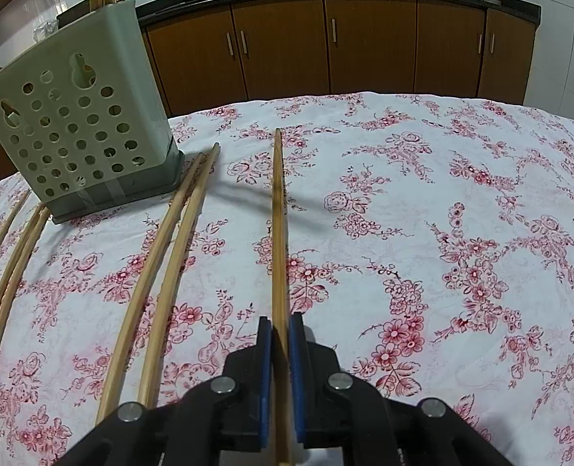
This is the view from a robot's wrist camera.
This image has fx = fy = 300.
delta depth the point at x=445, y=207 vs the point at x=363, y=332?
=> 5.0 centimetres
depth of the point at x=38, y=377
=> 11.2 centimetres
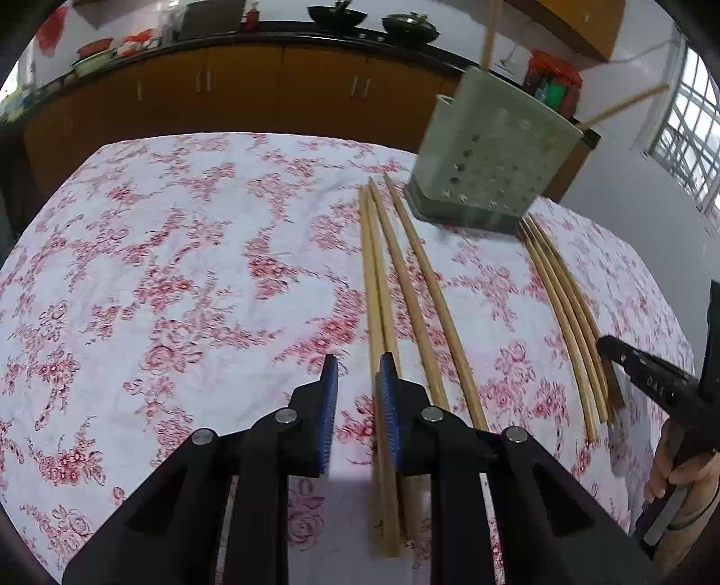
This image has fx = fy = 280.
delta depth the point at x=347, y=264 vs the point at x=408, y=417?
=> 10.5 centimetres
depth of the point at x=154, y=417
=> 9.6 centimetres
